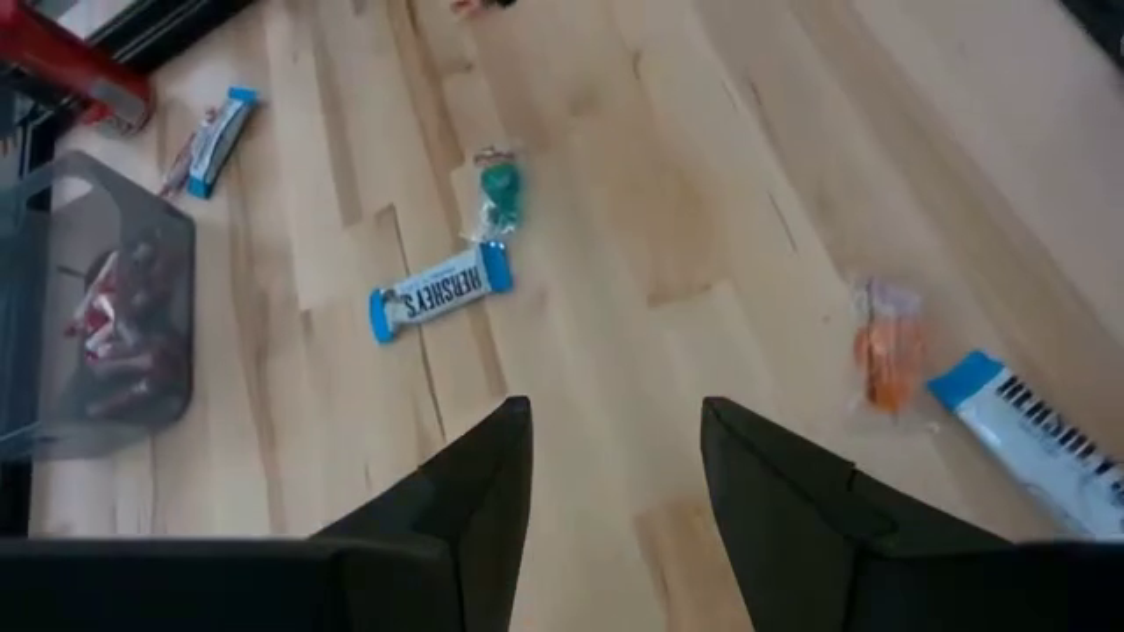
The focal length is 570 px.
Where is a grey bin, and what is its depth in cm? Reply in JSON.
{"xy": [88, 401], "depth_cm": 34.9}
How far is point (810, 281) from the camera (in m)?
0.27
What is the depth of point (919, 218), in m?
0.26
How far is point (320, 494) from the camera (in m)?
0.34
